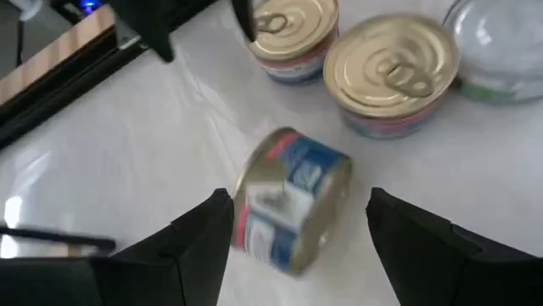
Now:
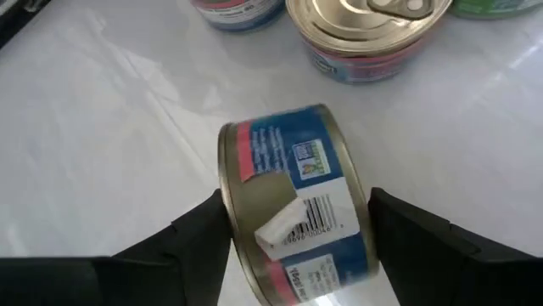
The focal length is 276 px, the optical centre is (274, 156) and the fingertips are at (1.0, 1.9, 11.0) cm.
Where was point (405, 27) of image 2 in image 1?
[410, 102]
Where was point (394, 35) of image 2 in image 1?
[401, 106]
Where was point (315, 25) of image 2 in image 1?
[342, 90]
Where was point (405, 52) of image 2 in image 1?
[410, 119]
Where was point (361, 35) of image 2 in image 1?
[375, 103]
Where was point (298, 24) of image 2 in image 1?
[329, 88]
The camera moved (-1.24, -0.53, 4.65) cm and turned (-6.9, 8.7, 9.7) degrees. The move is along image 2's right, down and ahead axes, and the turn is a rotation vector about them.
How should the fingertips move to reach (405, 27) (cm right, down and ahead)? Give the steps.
In image 1: (410, 102)
Lens distortion: small
Without the rotation = (410, 102) rotated by (6.9, -8.7, -9.7) degrees = (352, 52)
Disparity in x = 352 − 405 = -53 px
Pixels from centre = 352 − 274 = 78 px
Depth = (focal length × move right − pixels from centre × move ahead) / disparity = (276 × (-1.24) − 78 × 4.65) / (-53) = (-342.24 − 362.7) / (-53) = -704.94 / (-53) = 13.3 cm
Right of the camera = (x − centre x) × depth / focal length = (405 − 274) × 13.3 / 276 = 6.3 cm
Down from the camera = (y − centre y) × depth / focal length = (27 − 156) × 13.3 / 276 = -6.2 cm
From the fingertips = (right, down, depth) − fingertips = (6.3, -6.2, 13.3) − (1.0, 1.9, 11.0) = (5.3, -8.1, 2.3) cm
Between the fingers? no
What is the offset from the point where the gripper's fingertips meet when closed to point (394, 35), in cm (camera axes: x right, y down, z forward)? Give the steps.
In image 1: (401, 106)
Lens distortion: small
Without the rotation = (401, 106) rotated by (6.9, -8.7, -9.7) degrees = (344, 57)
Disparity in x = 344 − 394 = -50 px
Pixels from centre = 344 − 274 = 70 px
Depth = (focal length × move right − pixels from centre × move ahead) / disparity = (276 × (-1.24) − 70 × 4.65) / (-50) = (-342.24 − 325.5) / (-50) = -667.74 / (-50) = 13.4 cm
Right of the camera = (x − centre x) × depth / focal length = (394 − 274) × 13.4 / 276 = 5.8 cm
Down from the camera = (y − centre y) × depth / focal length = (35 − 156) × 13.4 / 276 = -5.9 cm
From the fingertips = (right, down, depth) − fingertips = (5.8, -5.9, 13.4) − (1.0, 1.9, 11.0) = (4.8, -7.8, 2.4) cm
Between the fingers? no
